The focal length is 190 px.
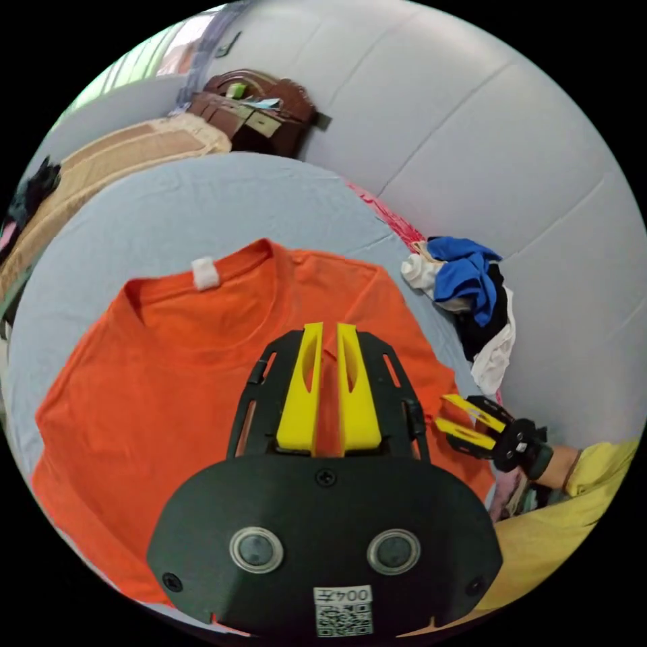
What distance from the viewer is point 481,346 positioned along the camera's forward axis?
17.61 inches

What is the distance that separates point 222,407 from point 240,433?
120mm

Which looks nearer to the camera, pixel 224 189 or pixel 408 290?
pixel 224 189

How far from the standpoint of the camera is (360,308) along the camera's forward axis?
0.299 metres

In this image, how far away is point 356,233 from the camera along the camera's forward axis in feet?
1.349

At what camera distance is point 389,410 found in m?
0.072

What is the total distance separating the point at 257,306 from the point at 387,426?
0.209 m

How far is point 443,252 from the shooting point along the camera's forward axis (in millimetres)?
527

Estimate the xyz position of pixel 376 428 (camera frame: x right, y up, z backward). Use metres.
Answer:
(0.019, -0.038, -0.066)

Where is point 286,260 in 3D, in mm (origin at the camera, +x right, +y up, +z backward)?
(-59, 103, -265)

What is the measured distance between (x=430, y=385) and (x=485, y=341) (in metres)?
0.301

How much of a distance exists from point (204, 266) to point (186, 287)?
36 millimetres

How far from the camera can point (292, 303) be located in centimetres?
24.5

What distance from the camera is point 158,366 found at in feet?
0.458

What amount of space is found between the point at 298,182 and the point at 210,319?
434mm

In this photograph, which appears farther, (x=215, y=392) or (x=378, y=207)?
(x=378, y=207)

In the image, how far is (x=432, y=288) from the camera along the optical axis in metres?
0.457

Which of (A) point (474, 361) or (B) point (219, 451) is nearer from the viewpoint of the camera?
(B) point (219, 451)

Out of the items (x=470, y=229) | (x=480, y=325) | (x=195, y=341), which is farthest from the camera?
(x=470, y=229)

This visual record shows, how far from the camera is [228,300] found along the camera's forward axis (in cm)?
21.2

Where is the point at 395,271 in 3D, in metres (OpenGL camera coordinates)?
(0.166, 0.144, -0.430)

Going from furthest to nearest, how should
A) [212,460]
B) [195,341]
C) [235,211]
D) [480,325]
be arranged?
1. [480,325]
2. [235,211]
3. [195,341]
4. [212,460]

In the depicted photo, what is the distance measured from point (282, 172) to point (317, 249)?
304 mm
